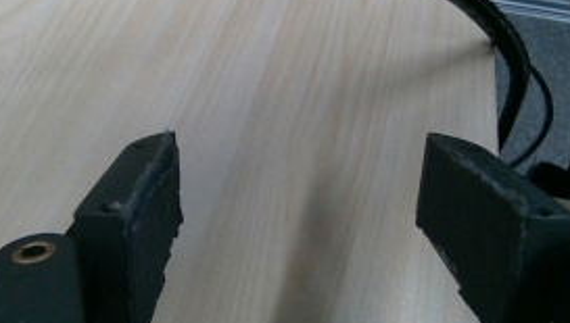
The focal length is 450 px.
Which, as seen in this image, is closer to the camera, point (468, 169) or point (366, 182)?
point (468, 169)

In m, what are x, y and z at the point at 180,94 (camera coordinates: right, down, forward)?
(-0.048, -0.030, 0.203)

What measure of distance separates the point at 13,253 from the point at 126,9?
19.8 cm

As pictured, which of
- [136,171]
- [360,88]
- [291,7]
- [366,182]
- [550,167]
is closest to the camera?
[136,171]

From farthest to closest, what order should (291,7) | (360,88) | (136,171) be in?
(291,7), (360,88), (136,171)

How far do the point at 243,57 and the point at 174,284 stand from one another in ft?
0.366

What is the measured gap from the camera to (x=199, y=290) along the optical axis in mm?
157

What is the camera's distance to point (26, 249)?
66mm

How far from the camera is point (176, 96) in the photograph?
0.662 feet

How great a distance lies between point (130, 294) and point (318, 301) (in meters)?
0.094

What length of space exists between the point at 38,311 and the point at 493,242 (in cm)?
7.1

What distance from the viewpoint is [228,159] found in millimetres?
185

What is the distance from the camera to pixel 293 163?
18.5 cm

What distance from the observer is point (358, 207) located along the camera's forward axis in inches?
6.92

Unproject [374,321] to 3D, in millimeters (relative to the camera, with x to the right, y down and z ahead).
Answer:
(29, 53, 153)

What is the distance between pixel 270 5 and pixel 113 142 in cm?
11.1

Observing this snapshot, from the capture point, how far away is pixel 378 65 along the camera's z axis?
0.215m

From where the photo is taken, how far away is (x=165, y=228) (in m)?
0.091

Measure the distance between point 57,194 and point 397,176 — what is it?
13.4cm

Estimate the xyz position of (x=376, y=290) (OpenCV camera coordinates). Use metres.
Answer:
(0.031, 0.044, 0.159)

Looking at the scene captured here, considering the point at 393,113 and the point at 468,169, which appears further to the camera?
the point at 393,113

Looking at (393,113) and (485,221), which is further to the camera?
(393,113)

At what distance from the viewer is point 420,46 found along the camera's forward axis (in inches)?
8.78
